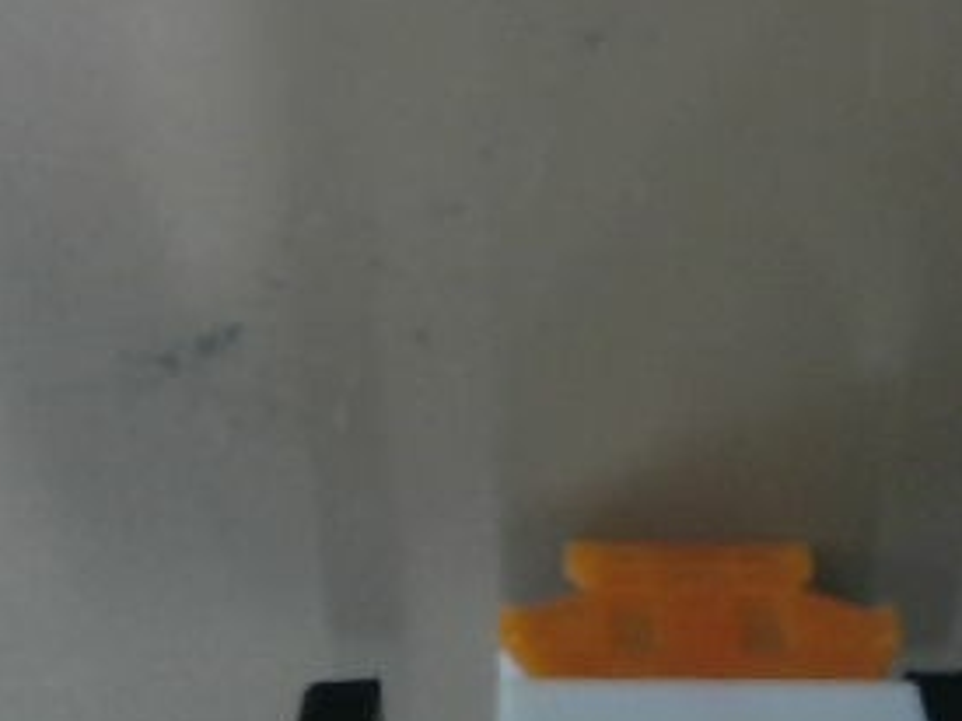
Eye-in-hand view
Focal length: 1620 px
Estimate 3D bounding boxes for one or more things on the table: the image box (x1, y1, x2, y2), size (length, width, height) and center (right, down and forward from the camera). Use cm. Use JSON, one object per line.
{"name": "white orange plastic object", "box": [500, 542, 903, 679], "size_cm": [3.6, 0.5, 1.6], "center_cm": [2.0, 2.3, 15.7]}

